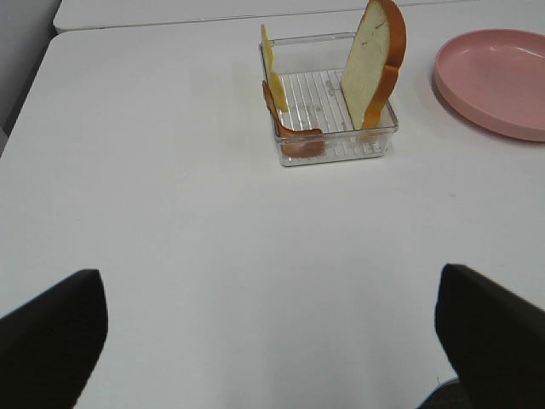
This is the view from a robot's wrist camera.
### what correction lines the end effector up with the bread slice located at [377, 51]? horizontal and vertical
Options: 0.118 metres to the left, 0.047 metres down | 0.118 metres to the left, 0.047 metres up | 0.118 metres to the right, 0.047 metres up | 0.118 metres to the right, 0.047 metres down
0.118 metres to the right, 0.047 metres up

### How far does the hand have to reach forward to get level with the bread slice located at [377, 51]?
Options: 0.251 metres | 0.767 metres | 0.365 metres | 0.529 metres
0.365 metres

